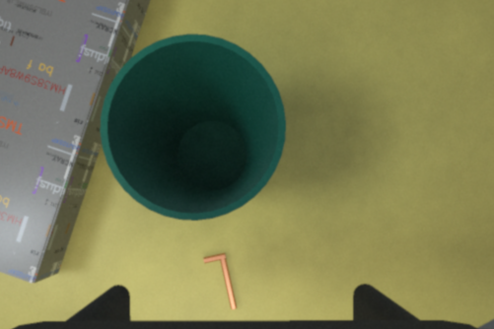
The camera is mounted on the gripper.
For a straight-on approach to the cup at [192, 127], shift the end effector 1 inch left and 4 inches up.
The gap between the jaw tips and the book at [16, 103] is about 7 inches.
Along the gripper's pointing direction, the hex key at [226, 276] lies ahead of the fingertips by 3 inches.
